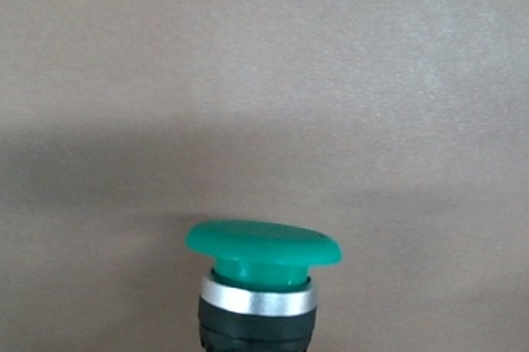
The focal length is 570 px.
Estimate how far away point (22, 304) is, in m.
0.203
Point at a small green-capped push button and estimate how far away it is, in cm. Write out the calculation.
Position in the image: (259, 254)
Opposite edges: (192, 249), (333, 263)
Span in the image = sqrt((333 - 192)**2 + (263 - 249)**2) = 142 px
Actual span ~ 3.3 cm
Distance = focal length * actual span / span in the image = 570 * 3.3 / 142 = 13.2 cm
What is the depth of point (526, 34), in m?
0.194
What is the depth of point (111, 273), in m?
0.202
